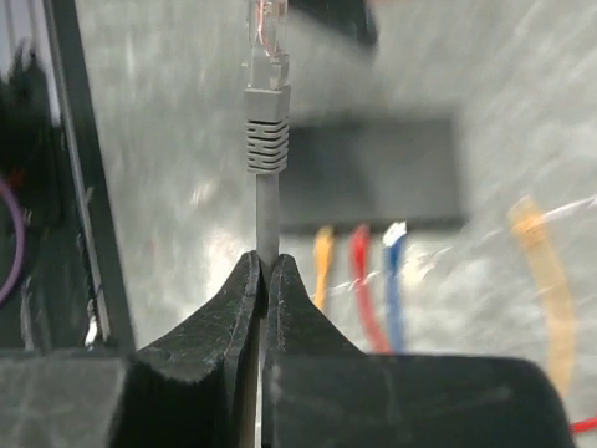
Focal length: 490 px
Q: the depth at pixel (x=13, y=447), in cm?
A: 3 cm
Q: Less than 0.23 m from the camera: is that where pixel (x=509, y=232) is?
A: no
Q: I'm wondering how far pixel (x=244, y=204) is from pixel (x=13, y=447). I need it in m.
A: 0.42 m
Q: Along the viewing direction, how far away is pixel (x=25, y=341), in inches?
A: 17 in
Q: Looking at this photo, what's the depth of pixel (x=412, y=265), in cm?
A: 41 cm
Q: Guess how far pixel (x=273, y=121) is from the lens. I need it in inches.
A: 5 in
